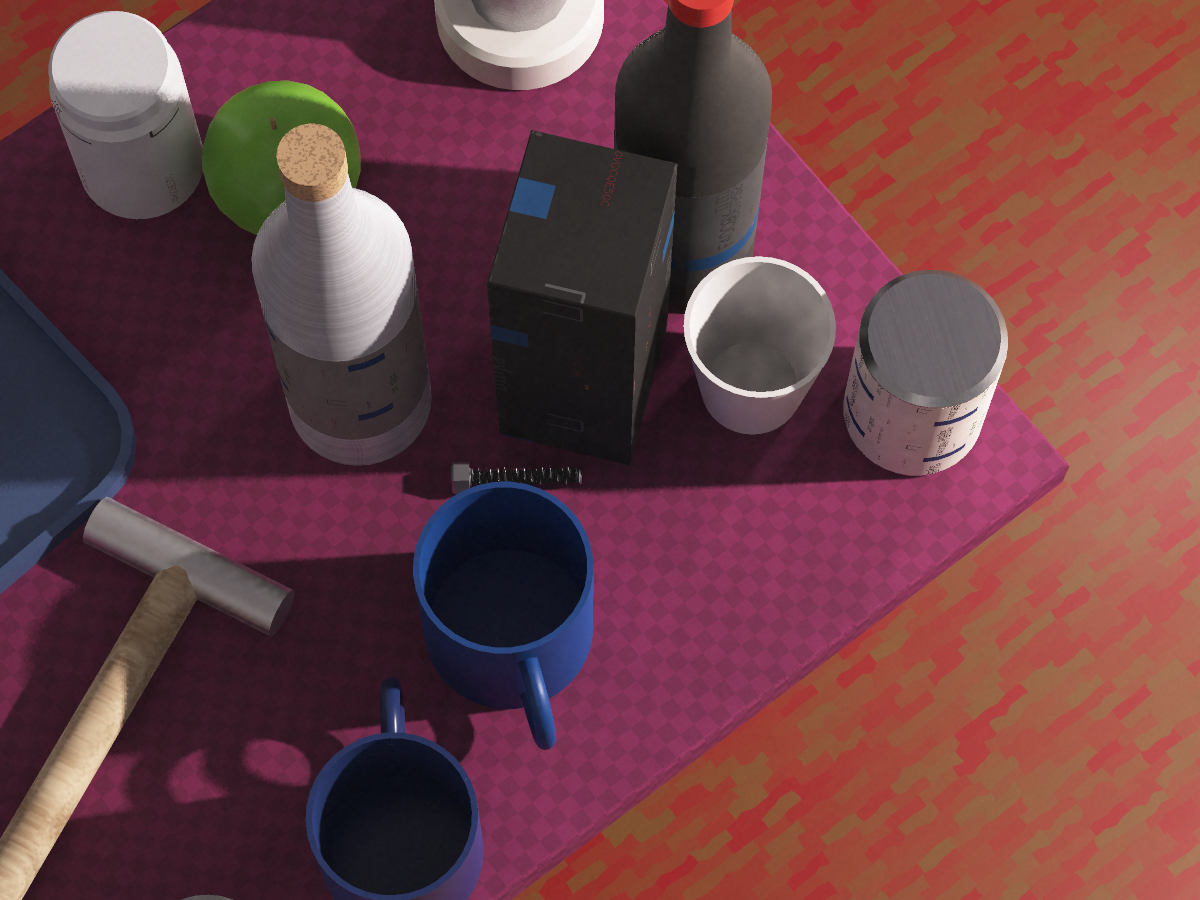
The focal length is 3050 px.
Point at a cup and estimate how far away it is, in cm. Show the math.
Location: (757, 341)
Opposite edges: (739, 259), (787, 420)
Apparent size = √((787 - 739)² + (420 - 259)²) = 168 px
True size ≈ 9.0 cm
Depth = focal length × true size / apparent size = 3050 × 9.0 / 168 = 163.4 cm
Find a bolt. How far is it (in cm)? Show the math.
Location: (521, 475)
Opposite edges: (452, 477), (580, 477)
Apparent size = 580 - 452 = 128 px
True size ≈ 6.7 cm
Depth = focal length × true size / apparent size = 3050 × 6.7 / 128 = 159.6 cm
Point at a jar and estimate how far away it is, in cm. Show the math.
Location: (126, 114)
Opposite edges: (65, 137), (187, 91)
Apparent size = √((187 - 65)² + (137 - 91)²) = 130 px
True size ≈ 6.7 cm
Depth = focal length × true size / apparent size = 3050 × 6.7 / 130 = 157.2 cm
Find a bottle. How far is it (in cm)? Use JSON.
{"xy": [701, 129], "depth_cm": 144.0}
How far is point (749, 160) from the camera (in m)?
1.479
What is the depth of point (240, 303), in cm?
163.4
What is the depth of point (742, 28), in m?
2.684
